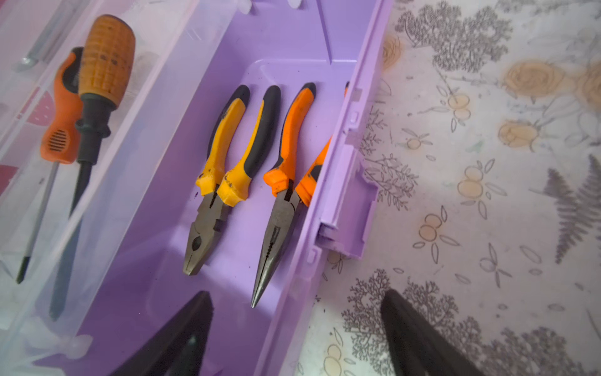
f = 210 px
**Question:** Estimate the distance that separates the spot at pixel <273, 202> and the spot at pixel <169, 346>. Use cm. Reply in plain English.
**Answer:** 11.4 cm or so.

**Question:** What distance is there between the spot at pixel <387, 42> and the spot at pixel <146, 323>? Use cm. Reply in plain English.
**Answer:** 30.1 cm or so.

**Question:** Can you measure the spot at pixel <420, 302> to the spot at pixel <334, 310>? Use cm. Reply in plain English.
**Answer:** 5.2 cm

**Question:** What's the depth to the spot at pixel <334, 310>? Use cm. Reply in plain English.
**Answer:** Around 13.7 cm.

